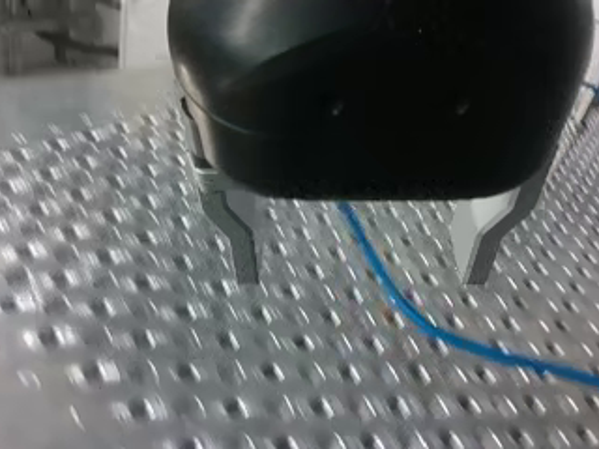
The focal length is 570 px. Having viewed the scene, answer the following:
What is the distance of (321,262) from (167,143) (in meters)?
0.118

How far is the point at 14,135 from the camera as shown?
0.283 m

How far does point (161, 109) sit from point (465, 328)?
21.8 cm

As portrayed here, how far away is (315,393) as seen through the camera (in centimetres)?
19.0

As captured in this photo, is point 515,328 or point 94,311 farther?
point 515,328

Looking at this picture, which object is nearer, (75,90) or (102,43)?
(75,90)

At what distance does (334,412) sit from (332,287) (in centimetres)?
6.6

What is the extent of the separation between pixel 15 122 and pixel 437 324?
0.228 m

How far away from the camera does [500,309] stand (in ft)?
0.841

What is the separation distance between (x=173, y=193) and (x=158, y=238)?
37 mm

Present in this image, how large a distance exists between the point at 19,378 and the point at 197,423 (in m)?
0.054

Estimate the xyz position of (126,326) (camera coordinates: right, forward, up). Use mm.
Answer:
(-59, 196, -35)

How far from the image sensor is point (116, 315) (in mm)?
200

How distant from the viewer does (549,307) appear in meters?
0.266

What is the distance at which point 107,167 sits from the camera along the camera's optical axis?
0.915 ft

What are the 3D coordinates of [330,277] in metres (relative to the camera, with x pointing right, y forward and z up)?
(0.013, 0.246, -0.023)

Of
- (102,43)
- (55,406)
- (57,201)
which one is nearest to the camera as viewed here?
(55,406)

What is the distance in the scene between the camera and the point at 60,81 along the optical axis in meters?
0.344

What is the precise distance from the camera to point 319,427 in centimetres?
17.9

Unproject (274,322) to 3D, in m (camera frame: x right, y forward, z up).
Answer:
(-0.010, 0.214, -0.037)

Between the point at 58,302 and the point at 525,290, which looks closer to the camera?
the point at 58,302

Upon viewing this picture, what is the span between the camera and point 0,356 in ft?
0.574

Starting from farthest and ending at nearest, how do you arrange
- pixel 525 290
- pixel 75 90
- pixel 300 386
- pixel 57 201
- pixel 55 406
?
1. pixel 75 90
2. pixel 525 290
3. pixel 57 201
4. pixel 300 386
5. pixel 55 406
